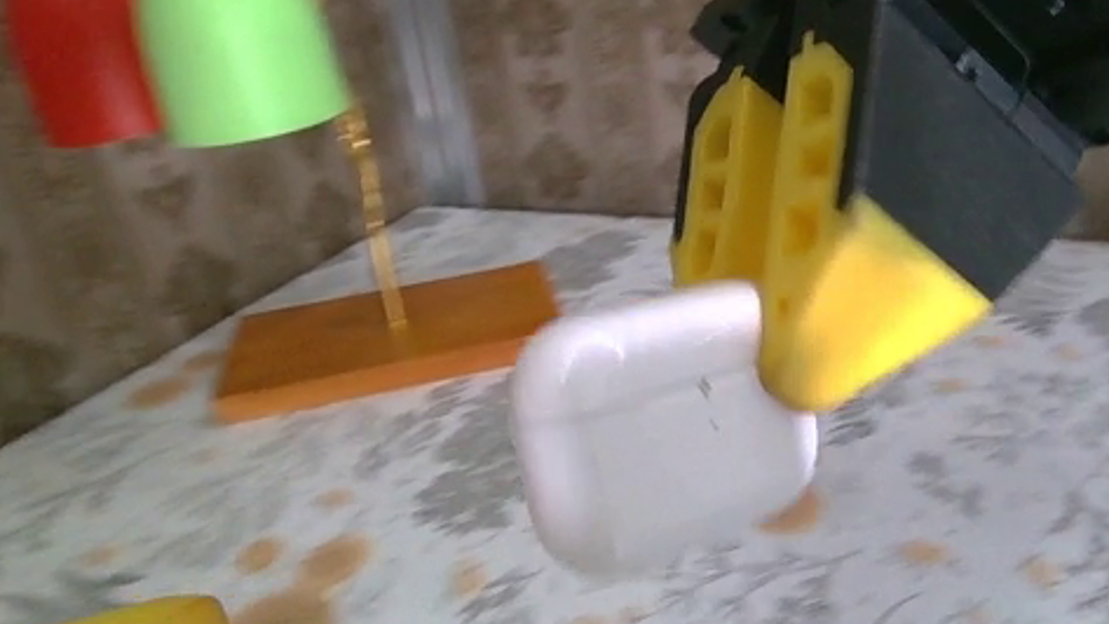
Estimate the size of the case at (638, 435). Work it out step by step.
True size ≈ 4.7 cm
Edges: (521, 463), (781, 403)
Size in pixels = √((781 - 521)² + (463 - 403)²) = 267 px
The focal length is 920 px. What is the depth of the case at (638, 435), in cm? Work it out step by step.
Depth = focal length × true size / size in pixels = 920 × 4.7 / 267 = 16.2 cm
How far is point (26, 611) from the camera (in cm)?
39.8
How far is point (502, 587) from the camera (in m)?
0.387
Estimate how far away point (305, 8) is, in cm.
42.8
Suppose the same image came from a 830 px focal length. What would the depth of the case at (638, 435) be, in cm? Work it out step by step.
Depth = focal length × true size / size in pixels = 830 × 4.7 / 267 = 14.6 cm
